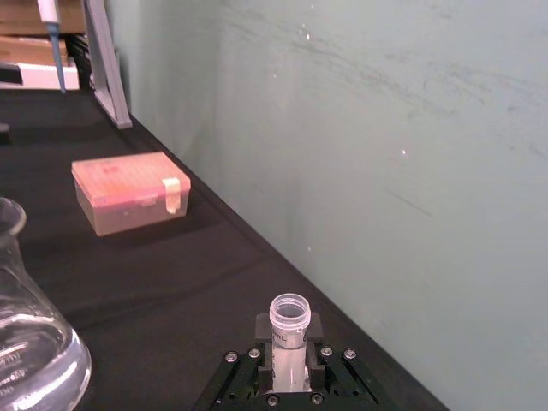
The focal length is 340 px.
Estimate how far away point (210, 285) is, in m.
0.362
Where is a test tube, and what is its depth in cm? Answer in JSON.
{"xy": [289, 308], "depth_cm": 15.2}
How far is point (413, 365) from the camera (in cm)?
74.6
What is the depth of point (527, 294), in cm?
54.4
